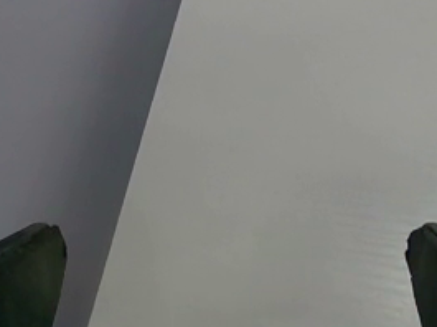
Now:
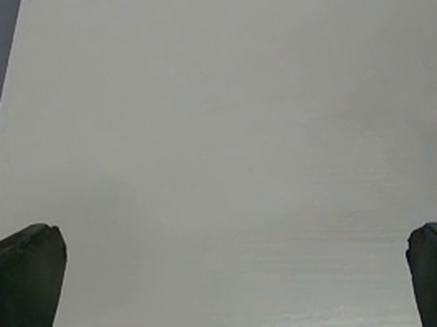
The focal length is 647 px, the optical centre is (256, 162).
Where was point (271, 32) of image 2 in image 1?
out of view
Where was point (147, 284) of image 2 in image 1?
[333, 165]
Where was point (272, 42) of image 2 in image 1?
out of view
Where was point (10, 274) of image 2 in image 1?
on the gripper
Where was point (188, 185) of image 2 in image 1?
[396, 62]
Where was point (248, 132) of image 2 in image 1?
out of view
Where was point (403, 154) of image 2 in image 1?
out of view
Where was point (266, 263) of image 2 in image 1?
out of view
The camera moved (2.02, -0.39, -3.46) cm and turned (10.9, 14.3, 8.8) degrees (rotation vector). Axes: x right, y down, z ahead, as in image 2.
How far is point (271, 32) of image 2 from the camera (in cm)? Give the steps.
Match in image 1: out of view, so can't triangulate
Depth ≈ 35.8 cm
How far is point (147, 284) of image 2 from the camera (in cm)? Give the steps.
Match in image 1: (333, 165)
Lens distortion: small
Without the rotation = (333, 165) rotated by (-10.9, -14.3, -8.8) degrees = (180, 290)
Disparity in x = 180 − 147 = 33 px
Pixels from centre = 180 − 256 = -76 px
Depth = (focal length × move right − pixels from centre × move ahead) / disparity = (647 × 2.02 − (-76) × (-3.46)) / 33 = (1306.94 − 262.96) / 33 = 1043.98 / 33 = 31.6 cm
